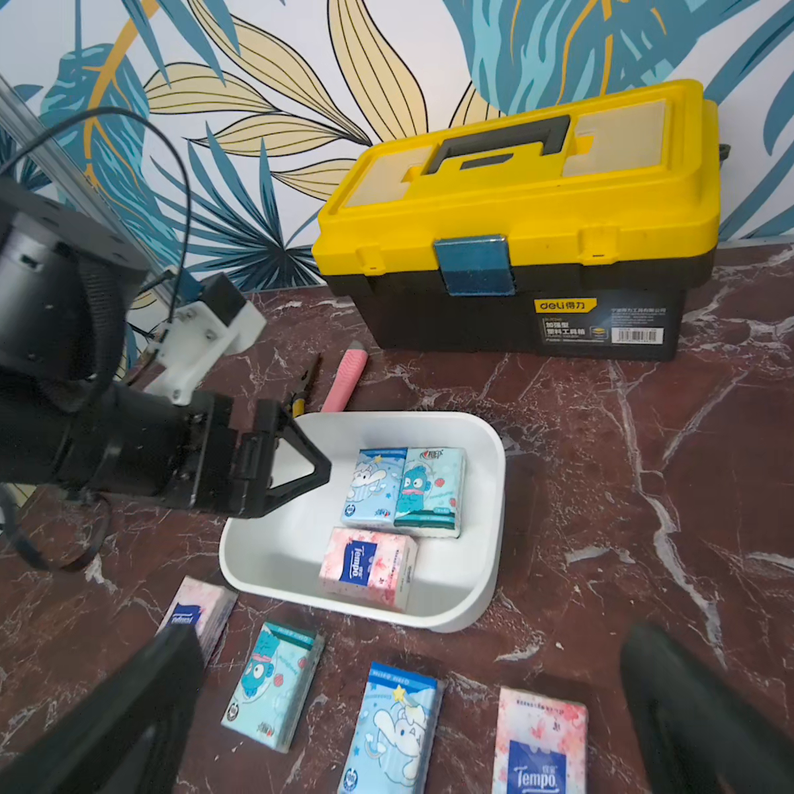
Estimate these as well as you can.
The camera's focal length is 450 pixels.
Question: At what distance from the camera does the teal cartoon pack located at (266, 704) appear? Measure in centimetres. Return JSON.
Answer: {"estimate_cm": 33.7}

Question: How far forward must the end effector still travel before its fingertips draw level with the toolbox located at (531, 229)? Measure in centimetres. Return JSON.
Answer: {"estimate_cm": 31.3}

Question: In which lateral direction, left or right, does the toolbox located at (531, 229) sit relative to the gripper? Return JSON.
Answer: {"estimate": "right"}

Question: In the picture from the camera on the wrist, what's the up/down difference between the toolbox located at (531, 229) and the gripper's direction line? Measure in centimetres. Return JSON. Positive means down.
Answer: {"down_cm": -3.6}

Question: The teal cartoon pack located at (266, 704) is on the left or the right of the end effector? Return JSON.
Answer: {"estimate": "left"}

